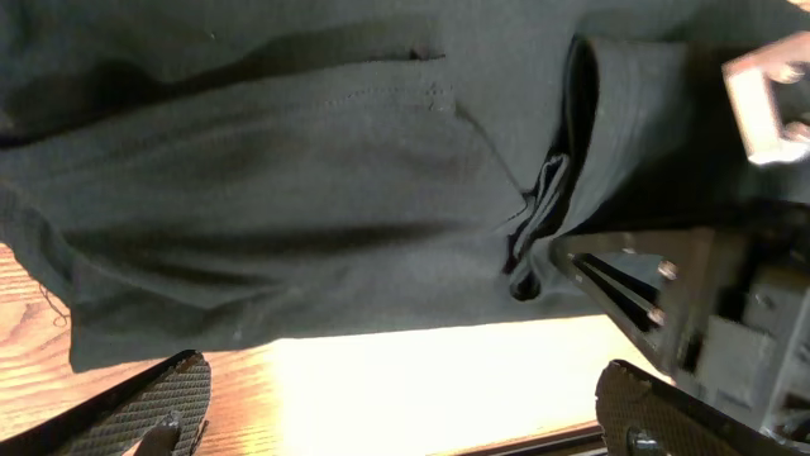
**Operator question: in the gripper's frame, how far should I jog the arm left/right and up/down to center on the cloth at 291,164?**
Left 4.5 centimeters, up 2.3 centimeters

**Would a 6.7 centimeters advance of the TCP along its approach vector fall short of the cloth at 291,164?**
Yep

